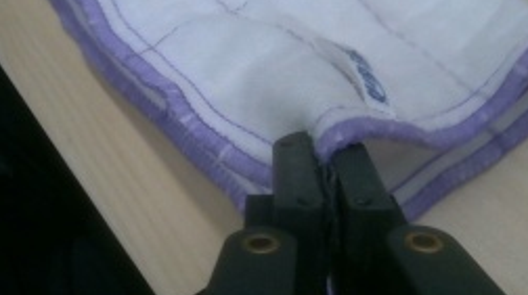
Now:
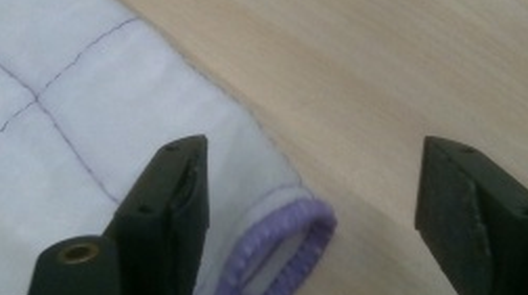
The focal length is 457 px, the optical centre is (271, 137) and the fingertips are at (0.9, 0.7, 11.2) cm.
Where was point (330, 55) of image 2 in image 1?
out of view
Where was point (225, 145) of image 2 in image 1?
[487, 10]
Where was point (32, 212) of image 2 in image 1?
[328, 31]
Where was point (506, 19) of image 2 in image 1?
out of view
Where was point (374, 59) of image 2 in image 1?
out of view
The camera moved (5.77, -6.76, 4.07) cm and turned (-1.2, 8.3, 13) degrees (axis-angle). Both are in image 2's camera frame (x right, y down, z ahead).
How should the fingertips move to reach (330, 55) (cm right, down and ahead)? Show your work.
Same point in image 1: out of view, so can't triangulate
Estimated depth ≈ 15.2 cm
Right of the camera = (x - centre x) · depth / focal length = (330 - 271) · 15.2 / 457 = 2.0 cm
Down from the camera = (y - centre y) · depth / focal length = (55 - 137) · 15.2 / 457 = -2.7 cm
Offset = (right, down, depth) - fingertips = (2.0, -2.7, 15.2) - (0.9, 0.7, 11.2) = (1.1, -3.4, 4.0) cm
If I closed now, would that point be between the fingertips? no
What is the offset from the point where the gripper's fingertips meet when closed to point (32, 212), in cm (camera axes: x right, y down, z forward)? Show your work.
Same point in image 1: (328, 31)
Lens distortion: small
With the camera's turn undone = (328, 31) rotated by (1.2, -8.3, -13) degrees = (236, 19)
Parallax in x = 236 - 32 = 204 px
Pixels from centre = 236 - 271 = -35 px
Depth = (focal length · move right - pixels from centre · move ahead) / parallax = (457 · 5.77 - (-35) · 4.07) / 204 = (2636.89 - (-142.45)) / 204 = 2779.34 / 204 = 13.6 cm
Right of the camera = (x - centre x) · depth / focal length = (32 - 271) · 13.6 / 457 = -7.1 cm
Down from the camera = (y - centre y) · depth / focal length = (212 - 137) · 13.6 / 457 = 2.2 cm
Offset = (right, down, depth) - fingertips = (-7.1, 2.2, 13.6) - (0.9, 0.7, 11.2) = (-8.0, 1.5, 2.4) cm
If I closed now, would that point be between the fingertips? no
